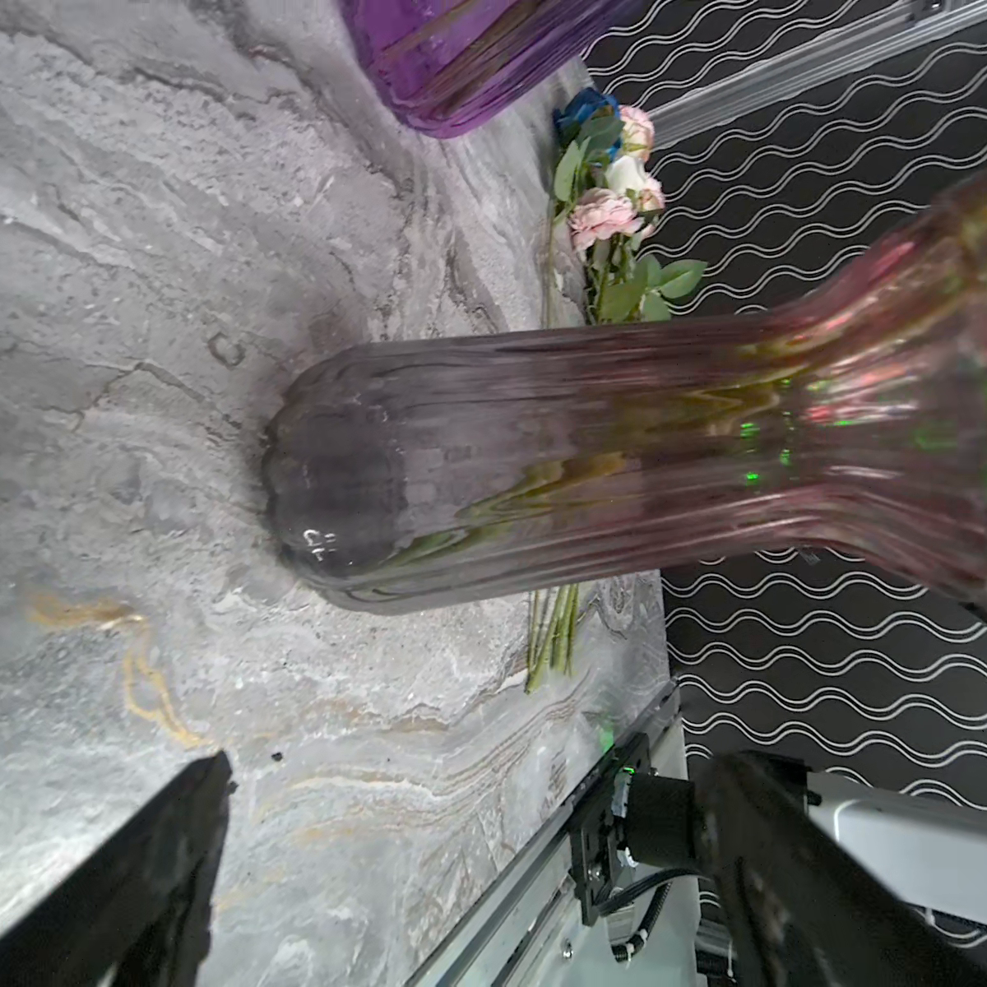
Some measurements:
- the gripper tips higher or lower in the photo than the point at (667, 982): higher
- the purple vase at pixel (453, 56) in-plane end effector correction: 0.010 meters left and 0.136 meters up
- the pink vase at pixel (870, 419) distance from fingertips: 0.105 meters
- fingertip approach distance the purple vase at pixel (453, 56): 0.275 meters
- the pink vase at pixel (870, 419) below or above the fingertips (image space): above
